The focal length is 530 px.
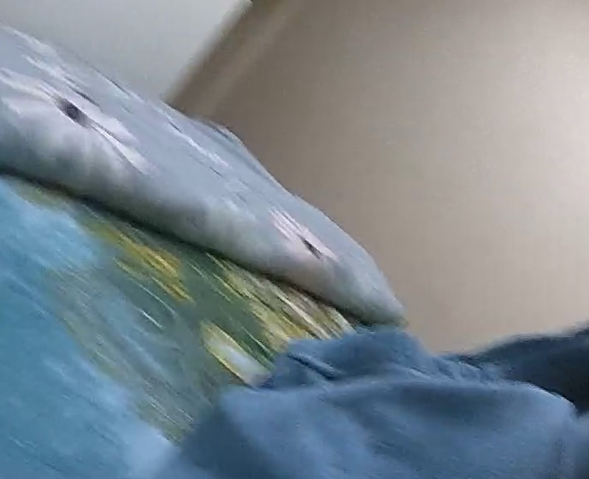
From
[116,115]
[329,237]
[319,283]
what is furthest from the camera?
[329,237]

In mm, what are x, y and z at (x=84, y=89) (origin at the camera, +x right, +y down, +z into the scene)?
(-333, -272, 823)

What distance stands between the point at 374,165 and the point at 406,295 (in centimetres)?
73.1

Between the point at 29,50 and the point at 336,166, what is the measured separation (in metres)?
2.141

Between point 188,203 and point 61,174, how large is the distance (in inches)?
7.22

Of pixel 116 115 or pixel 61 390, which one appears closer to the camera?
pixel 61 390

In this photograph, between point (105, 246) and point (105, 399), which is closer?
point (105, 399)

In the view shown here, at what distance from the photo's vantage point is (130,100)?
43.34 inches

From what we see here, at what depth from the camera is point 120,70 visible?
6.013ft

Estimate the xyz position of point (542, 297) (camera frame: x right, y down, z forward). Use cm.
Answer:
(109.6, 17.6, 213.7)

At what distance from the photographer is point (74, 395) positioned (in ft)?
1.032

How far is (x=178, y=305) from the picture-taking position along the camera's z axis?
54.0cm

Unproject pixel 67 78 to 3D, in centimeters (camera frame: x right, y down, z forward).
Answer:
(-36.7, -30.1, 83.2)

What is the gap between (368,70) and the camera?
300.1 cm

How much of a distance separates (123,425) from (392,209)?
2.434 metres

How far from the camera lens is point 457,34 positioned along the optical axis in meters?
2.768

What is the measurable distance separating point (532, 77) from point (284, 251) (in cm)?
226.1

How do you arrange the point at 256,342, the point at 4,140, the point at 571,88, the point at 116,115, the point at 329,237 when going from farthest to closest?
the point at 571,88 > the point at 329,237 > the point at 116,115 > the point at 256,342 > the point at 4,140

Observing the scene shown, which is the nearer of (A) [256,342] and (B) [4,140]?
(B) [4,140]

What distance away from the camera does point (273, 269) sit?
2.752 feet

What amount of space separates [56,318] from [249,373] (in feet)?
0.715

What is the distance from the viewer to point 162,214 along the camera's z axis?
0.665 meters

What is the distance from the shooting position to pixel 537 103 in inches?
95.59
